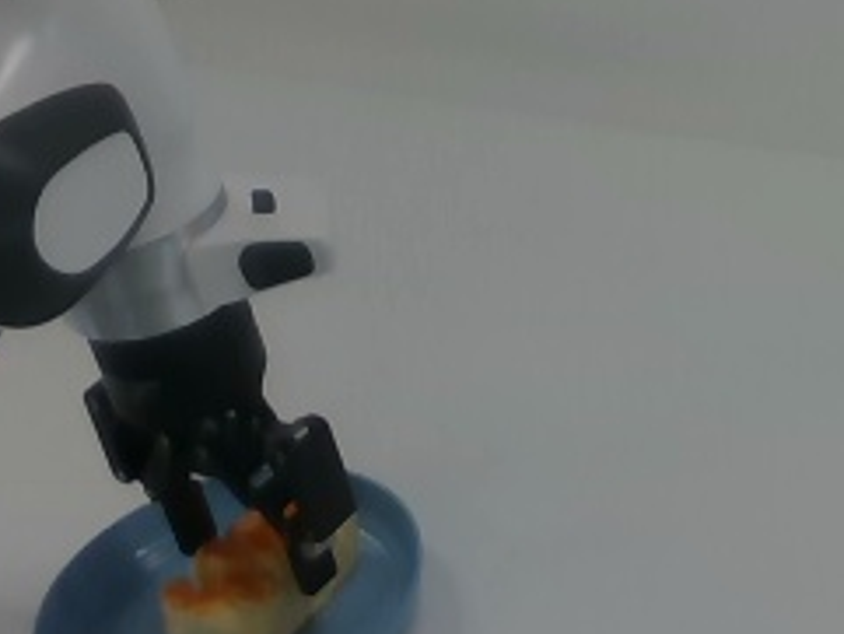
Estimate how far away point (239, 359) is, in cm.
99.9
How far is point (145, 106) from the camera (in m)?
0.914
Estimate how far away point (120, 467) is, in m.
1.084
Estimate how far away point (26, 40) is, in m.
0.865
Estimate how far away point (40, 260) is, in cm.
84.2
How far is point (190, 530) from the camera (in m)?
1.098
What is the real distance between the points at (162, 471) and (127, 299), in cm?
13.8
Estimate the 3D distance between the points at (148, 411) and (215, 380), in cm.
3.4
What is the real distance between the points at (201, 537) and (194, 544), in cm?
0.5
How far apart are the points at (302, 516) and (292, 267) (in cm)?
12.7
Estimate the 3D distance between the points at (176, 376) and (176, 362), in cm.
0.8
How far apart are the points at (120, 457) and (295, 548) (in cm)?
11.1
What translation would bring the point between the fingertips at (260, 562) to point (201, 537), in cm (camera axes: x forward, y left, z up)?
1.7, 3.5, 1.0
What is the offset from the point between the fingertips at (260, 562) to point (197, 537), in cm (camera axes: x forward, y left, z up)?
1.5, 3.6, 1.1
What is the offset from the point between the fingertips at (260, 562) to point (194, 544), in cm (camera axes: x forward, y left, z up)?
1.4, 3.8, 0.7
